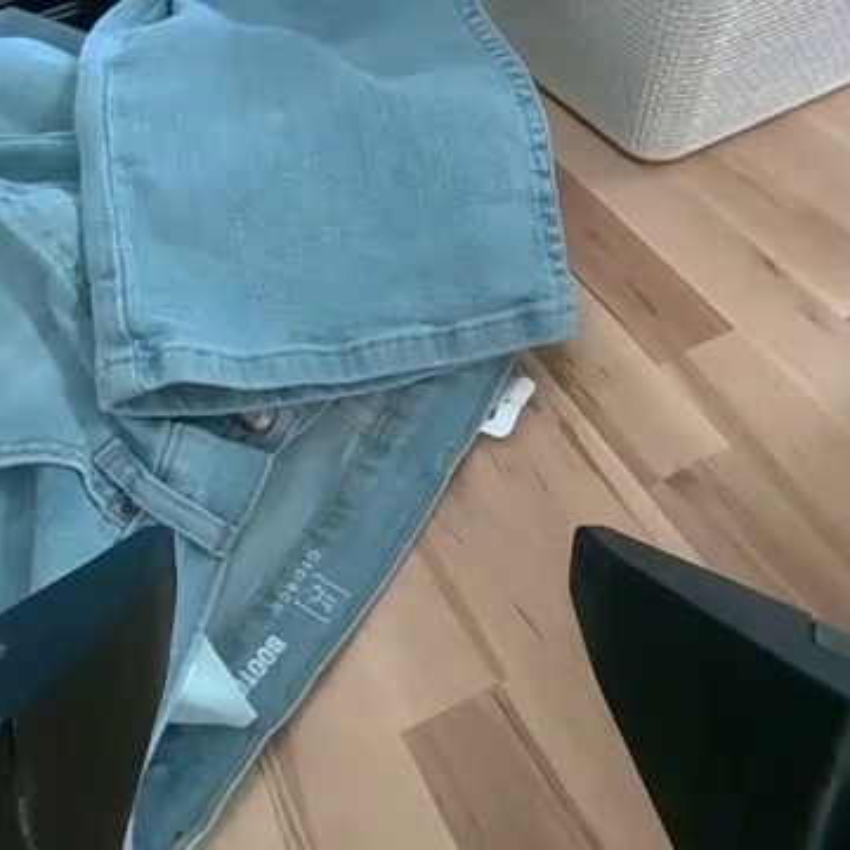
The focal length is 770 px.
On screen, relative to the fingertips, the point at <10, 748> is lower.
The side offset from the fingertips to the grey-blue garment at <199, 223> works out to 56 millimetres left.
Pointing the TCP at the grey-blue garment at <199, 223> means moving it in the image up.
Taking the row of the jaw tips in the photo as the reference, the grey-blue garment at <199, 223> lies above it.
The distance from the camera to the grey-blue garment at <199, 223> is 302 millimetres.
